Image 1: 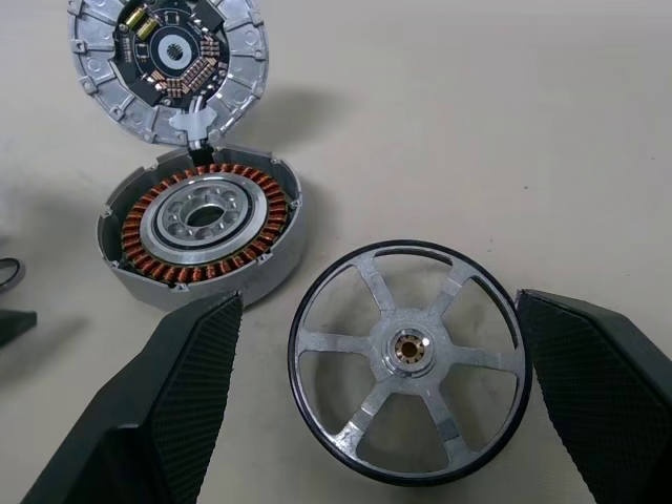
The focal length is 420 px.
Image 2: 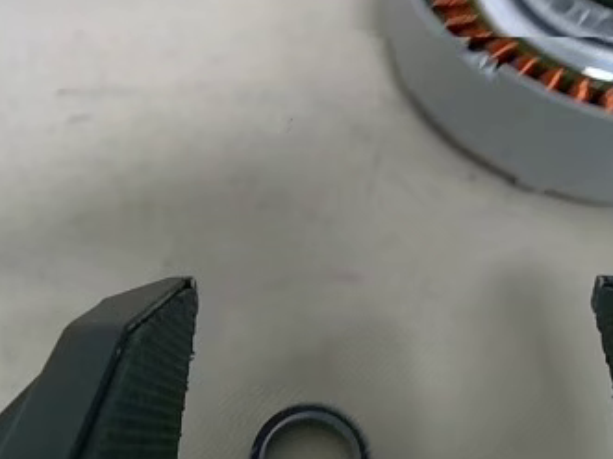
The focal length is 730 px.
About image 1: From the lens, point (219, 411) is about 87 millimetres away.
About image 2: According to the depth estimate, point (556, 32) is 141 millimetres from the camera.
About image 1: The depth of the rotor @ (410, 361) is 141 millimetres.
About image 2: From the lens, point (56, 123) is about 153 millimetres away.
